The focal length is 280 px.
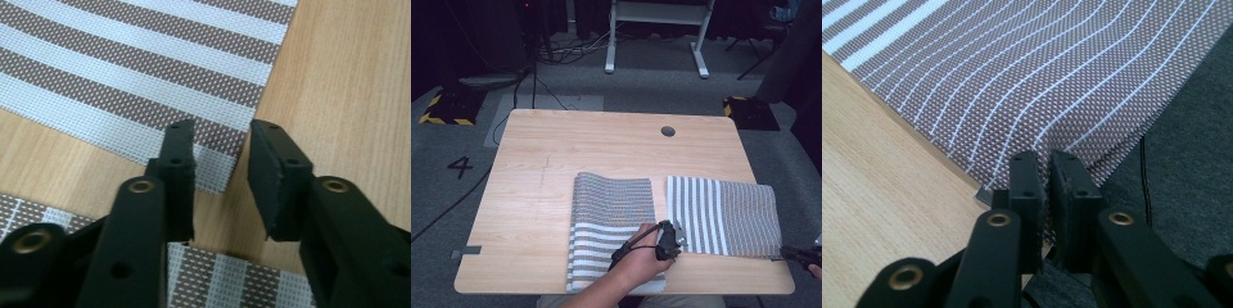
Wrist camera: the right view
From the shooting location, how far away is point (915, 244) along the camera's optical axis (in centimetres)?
12.0

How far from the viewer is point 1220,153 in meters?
0.834

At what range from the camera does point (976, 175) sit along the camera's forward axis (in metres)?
0.118

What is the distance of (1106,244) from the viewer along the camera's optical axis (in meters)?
0.064

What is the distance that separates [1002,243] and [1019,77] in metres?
0.098

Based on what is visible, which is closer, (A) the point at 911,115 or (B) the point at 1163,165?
(A) the point at 911,115

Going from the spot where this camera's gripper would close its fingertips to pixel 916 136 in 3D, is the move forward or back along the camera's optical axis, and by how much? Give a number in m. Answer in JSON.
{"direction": "forward", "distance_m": 0.028}

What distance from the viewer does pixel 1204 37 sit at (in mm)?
153

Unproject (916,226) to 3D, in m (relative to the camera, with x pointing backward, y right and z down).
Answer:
(-0.124, -0.050, 0.033)

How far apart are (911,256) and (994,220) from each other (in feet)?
0.231

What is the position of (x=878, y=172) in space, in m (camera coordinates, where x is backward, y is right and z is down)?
(-0.135, -0.074, 0.009)

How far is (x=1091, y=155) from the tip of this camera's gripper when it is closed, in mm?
25

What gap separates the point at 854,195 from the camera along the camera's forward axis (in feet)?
0.427

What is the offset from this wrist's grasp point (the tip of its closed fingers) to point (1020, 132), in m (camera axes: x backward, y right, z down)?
(-0.002, -0.008, -0.017)

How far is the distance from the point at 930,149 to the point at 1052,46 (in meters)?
0.090

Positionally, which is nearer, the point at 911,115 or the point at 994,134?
the point at 994,134

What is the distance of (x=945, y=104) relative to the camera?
0.448 feet

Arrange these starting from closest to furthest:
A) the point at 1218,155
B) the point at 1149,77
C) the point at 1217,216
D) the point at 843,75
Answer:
the point at 1149,77 → the point at 843,75 → the point at 1217,216 → the point at 1218,155

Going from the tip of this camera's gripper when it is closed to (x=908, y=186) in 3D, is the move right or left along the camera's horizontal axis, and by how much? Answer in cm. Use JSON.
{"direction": "left", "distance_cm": 6.2}

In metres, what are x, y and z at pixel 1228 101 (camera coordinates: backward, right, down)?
(-0.903, 0.637, -0.165)

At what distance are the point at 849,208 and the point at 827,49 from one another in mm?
110

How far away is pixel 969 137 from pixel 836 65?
11.0cm

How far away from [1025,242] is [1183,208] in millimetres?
830

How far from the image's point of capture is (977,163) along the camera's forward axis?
0.118 metres

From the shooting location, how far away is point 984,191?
4.55 inches

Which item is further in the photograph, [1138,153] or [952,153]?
[1138,153]

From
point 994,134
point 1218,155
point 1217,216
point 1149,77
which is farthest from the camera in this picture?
point 1218,155
